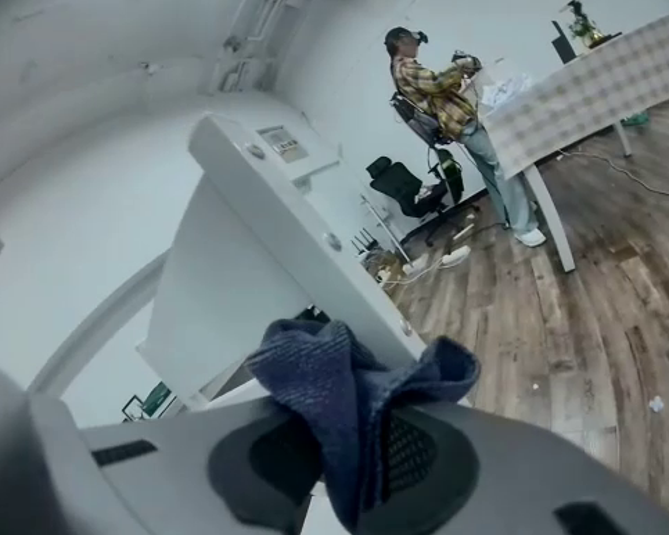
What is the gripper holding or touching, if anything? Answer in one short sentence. The gripper is holding a piece of dark blue cloth.
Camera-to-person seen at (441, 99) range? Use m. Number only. 0.93
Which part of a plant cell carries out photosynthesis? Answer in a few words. The chloroplast
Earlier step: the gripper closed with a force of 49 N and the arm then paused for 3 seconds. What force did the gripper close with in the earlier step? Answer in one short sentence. The gripper closed with a force of 49 N.
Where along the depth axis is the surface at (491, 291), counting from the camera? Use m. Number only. 0.91
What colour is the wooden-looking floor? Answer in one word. Brown
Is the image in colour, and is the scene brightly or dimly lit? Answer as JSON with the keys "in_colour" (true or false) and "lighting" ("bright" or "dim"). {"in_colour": true, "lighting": "bright"}
